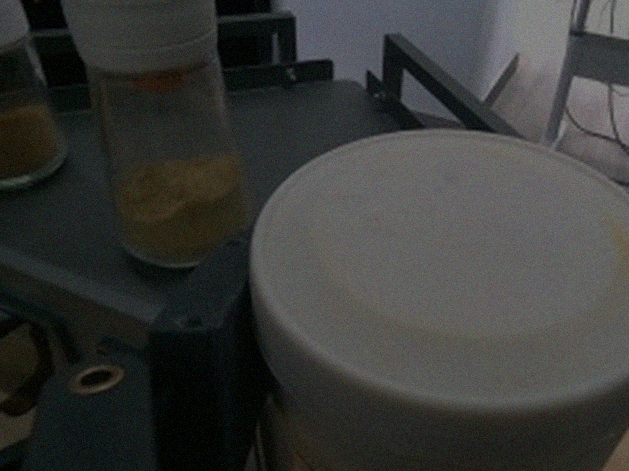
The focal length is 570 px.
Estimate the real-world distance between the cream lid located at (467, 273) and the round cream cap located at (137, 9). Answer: 17.9 centimeters
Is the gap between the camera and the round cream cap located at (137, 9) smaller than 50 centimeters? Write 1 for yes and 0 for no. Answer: 1
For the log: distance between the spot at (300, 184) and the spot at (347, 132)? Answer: 30.2 centimeters
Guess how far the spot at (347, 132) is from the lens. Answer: 38.4 centimeters
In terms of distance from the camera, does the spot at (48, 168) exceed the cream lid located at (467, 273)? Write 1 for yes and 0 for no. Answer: 1
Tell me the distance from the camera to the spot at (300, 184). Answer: 8.9 centimeters
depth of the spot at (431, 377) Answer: 6.1 centimeters
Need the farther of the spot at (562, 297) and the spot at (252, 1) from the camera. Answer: the spot at (252, 1)
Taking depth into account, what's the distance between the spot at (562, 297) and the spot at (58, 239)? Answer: 27.9 centimeters
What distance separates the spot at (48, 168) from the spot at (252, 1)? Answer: 127.7 centimeters
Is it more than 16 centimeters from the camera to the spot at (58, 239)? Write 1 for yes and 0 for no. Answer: 1
